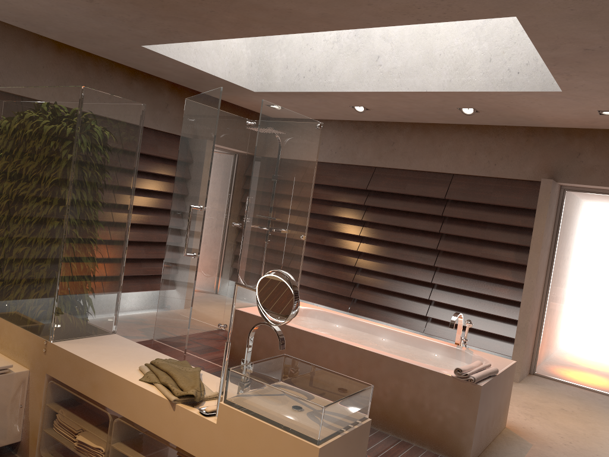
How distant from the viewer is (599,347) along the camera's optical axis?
5.23 metres

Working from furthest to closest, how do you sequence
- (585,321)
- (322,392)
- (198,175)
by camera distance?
1. (585,321)
2. (198,175)
3. (322,392)

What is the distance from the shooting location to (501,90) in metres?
4.07

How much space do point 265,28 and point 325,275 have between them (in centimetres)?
389

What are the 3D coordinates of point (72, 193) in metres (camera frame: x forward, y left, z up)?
(2.44, 1.07, 0.16)

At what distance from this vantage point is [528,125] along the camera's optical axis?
517cm

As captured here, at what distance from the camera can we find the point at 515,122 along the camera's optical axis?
512cm

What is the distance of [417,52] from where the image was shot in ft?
14.7

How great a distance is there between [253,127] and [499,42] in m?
2.22

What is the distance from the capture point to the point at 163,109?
231 inches

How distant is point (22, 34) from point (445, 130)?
428 cm

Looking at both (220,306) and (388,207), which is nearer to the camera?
(220,306)

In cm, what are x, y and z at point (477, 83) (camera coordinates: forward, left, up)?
(417, -137, 115)

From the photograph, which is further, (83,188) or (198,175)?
(198,175)

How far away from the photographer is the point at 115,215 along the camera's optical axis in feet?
8.69

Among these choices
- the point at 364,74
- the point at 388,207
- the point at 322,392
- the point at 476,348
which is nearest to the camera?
the point at 322,392

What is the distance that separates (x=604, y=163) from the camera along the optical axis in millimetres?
5030

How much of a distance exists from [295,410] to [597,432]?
137 inches

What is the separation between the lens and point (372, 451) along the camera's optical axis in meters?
3.19

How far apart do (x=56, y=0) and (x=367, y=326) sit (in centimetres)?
334

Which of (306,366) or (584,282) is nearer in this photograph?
(306,366)

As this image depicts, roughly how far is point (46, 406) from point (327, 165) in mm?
4921

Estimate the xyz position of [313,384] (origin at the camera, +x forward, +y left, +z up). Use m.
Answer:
(2.04, -0.04, -0.60)
